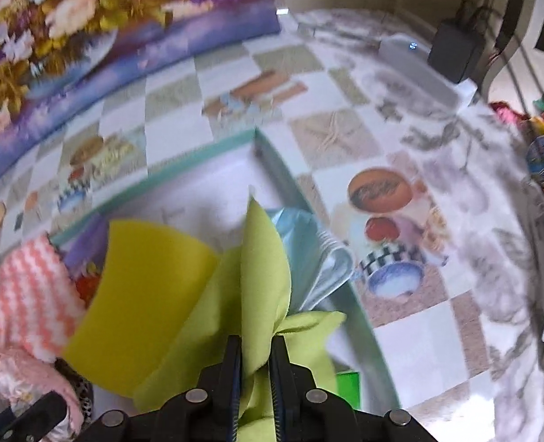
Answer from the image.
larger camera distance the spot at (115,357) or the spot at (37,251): The spot at (37,251).
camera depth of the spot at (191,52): 12 inches.
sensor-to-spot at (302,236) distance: 6 inches.
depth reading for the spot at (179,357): 4 inches.
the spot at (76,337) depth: 4 inches.
